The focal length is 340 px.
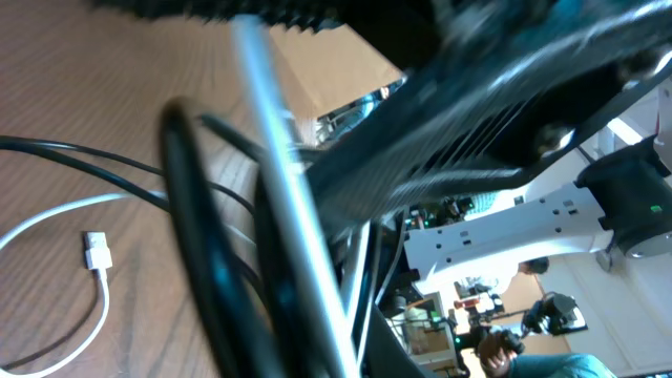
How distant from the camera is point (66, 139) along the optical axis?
249 mm

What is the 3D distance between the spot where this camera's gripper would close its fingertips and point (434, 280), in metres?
0.307

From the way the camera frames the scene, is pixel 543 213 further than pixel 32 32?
Yes

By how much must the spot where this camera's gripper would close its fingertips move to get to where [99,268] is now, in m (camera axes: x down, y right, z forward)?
(0.022, -0.167, 0.142)

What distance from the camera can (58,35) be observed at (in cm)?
27.3

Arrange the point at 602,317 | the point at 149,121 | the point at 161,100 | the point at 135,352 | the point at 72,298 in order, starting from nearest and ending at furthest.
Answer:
the point at 72,298, the point at 135,352, the point at 149,121, the point at 161,100, the point at 602,317

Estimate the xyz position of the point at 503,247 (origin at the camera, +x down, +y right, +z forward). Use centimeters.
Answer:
(5.9, 16.9, 34.8)

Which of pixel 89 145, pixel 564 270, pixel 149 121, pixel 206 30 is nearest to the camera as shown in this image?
pixel 89 145

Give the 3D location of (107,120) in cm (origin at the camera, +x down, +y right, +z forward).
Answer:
(-5.9, -19.7, 28.8)

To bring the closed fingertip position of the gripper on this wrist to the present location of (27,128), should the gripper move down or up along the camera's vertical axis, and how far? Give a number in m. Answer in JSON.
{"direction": "up", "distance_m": 0.075}

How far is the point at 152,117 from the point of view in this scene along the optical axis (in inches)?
13.31

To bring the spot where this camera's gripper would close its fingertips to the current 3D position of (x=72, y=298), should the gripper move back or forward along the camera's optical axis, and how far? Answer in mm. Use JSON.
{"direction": "forward", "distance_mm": 121}

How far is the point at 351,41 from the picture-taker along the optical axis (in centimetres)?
78.5

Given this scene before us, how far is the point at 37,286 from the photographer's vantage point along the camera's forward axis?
202mm

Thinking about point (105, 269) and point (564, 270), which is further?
point (564, 270)

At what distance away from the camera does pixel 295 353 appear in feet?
0.206

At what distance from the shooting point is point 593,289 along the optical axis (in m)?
2.863

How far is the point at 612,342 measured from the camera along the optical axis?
267.2 centimetres

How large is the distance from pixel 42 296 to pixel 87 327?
3.3cm

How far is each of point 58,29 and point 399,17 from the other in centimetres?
31.2

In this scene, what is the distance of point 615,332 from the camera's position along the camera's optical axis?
8.812ft

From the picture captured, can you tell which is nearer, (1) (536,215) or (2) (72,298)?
(2) (72,298)

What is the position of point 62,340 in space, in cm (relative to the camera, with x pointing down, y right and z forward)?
(9.1, -16.6, 20.3)

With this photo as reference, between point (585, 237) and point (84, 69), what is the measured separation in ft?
1.572

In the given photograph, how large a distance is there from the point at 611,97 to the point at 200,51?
0.495 m

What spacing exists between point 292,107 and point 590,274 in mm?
3277

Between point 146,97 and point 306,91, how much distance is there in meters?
0.547
